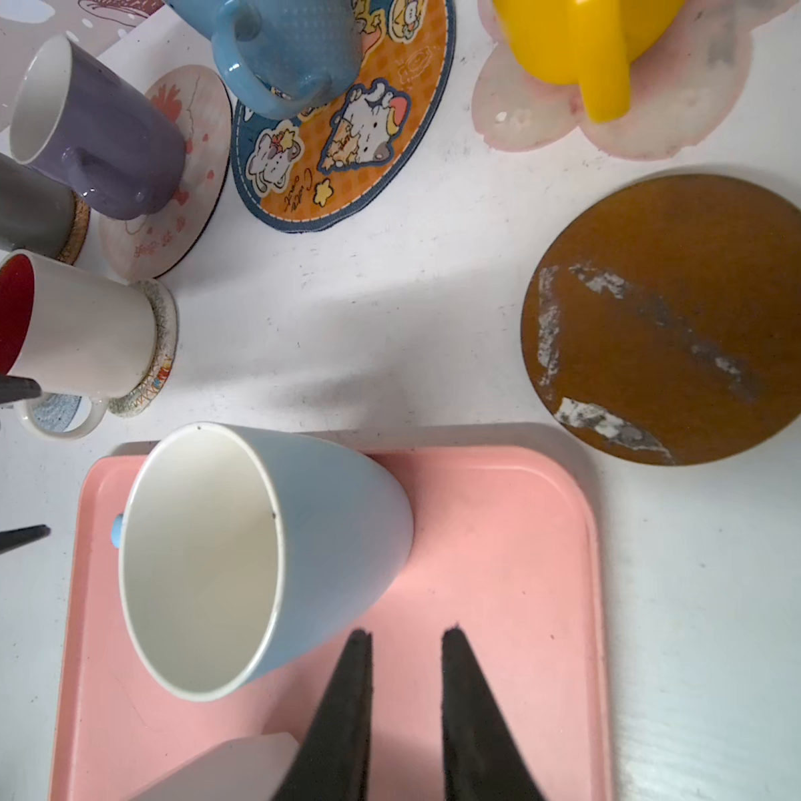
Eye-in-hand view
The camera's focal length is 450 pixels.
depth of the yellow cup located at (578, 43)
Around 144 mm
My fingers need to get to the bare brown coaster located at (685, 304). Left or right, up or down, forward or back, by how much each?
Right by 107 mm; up by 40 mm; forward by 108 mm
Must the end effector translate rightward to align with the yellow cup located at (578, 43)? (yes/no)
Yes
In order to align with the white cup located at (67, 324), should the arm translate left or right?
Left
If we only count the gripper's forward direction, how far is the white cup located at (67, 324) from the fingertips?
Around 212 mm
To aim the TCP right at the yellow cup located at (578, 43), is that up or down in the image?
Up
